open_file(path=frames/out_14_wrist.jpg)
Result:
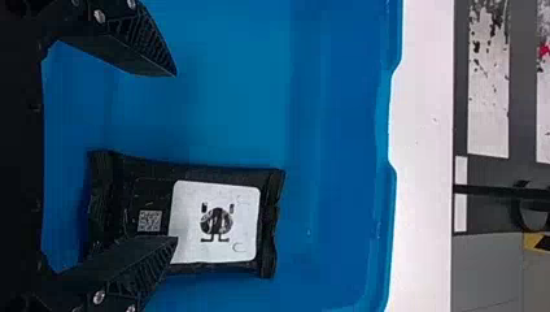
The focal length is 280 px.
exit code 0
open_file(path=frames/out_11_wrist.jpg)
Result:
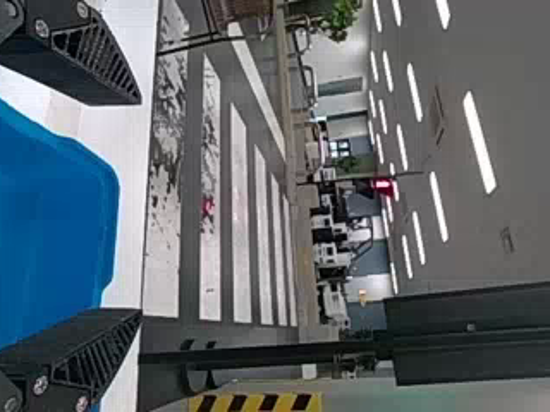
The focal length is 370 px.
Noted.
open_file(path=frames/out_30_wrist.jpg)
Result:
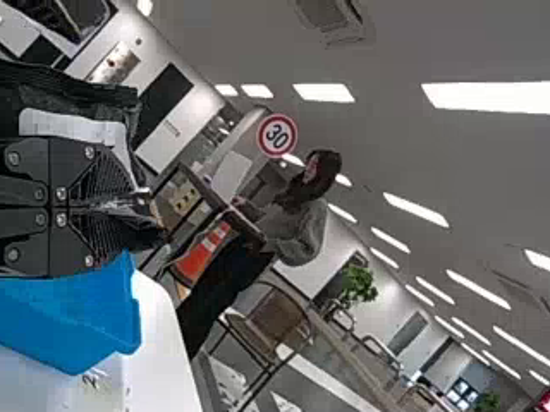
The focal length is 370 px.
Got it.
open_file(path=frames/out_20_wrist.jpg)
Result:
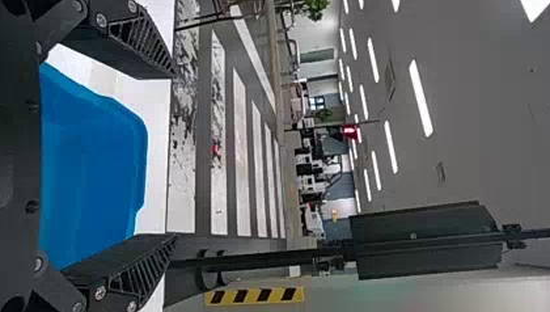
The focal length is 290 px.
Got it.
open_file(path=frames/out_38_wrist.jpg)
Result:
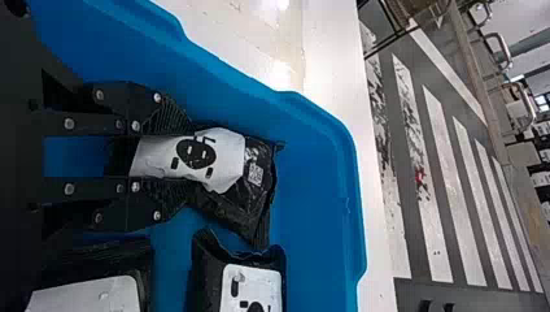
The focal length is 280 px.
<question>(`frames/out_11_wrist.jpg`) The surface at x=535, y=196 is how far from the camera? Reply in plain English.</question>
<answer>305.0 centimetres or so.</answer>
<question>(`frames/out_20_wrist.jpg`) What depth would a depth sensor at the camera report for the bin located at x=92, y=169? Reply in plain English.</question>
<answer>36.4 centimetres or so.</answer>
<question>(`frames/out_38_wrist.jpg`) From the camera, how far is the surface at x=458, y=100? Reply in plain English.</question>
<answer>It's about 369.7 centimetres away.</answer>
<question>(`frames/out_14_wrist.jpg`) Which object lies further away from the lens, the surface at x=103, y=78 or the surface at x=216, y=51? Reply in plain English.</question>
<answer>The surface at x=216, y=51 is the more distant one.</answer>
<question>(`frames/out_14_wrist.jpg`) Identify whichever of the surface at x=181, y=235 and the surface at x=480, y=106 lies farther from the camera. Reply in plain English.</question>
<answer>The surface at x=480, y=106, it's more distant.</answer>
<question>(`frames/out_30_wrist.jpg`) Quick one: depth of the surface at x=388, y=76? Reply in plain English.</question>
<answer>It's 322.5 centimetres away.</answer>
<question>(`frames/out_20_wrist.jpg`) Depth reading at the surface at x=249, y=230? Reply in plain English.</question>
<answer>368.6 centimetres or so.</answer>
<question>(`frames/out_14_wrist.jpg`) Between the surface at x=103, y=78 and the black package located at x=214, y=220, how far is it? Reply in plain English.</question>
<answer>Somewhere around 12.8 centimetres.</answer>
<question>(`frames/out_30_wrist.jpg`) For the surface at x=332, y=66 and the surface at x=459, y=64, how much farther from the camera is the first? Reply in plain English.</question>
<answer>About 112.0 centimetres further away.</answer>
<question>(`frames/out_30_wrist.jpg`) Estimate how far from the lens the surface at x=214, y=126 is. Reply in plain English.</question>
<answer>I'd say 656.9 centimetres.</answer>
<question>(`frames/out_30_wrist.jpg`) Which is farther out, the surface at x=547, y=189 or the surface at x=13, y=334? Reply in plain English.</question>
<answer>That would be the surface at x=547, y=189.</answer>
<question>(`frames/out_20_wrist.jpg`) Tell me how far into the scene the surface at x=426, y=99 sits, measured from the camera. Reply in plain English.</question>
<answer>Maybe 387.8 centimetres.</answer>
